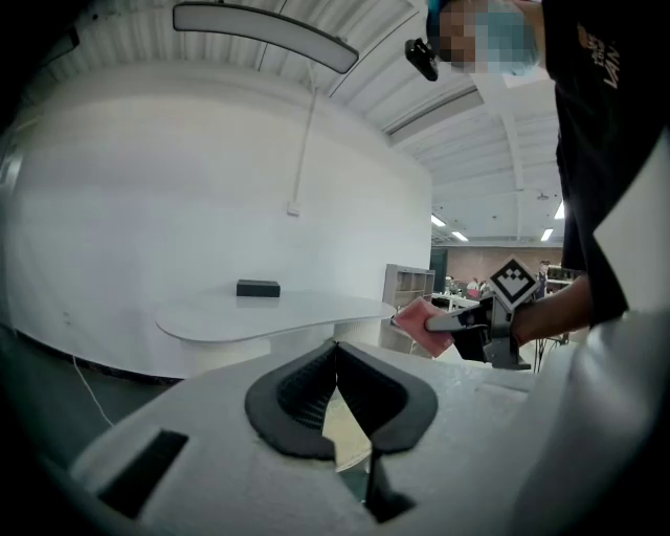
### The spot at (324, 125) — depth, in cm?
About 111.8 cm.

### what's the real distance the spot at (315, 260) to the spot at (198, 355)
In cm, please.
That's roughly 91.4 cm.

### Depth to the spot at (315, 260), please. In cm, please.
That's 117.4 cm.

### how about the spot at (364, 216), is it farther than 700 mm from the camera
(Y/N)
Y

